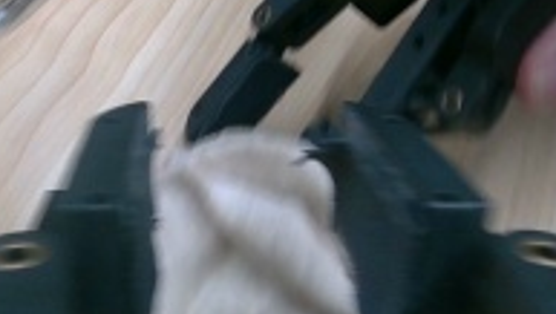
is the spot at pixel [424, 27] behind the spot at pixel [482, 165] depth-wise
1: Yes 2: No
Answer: 2
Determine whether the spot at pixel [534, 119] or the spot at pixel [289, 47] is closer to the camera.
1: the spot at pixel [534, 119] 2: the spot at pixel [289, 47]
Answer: 2
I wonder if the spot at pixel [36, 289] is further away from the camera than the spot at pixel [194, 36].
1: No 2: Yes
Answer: 1
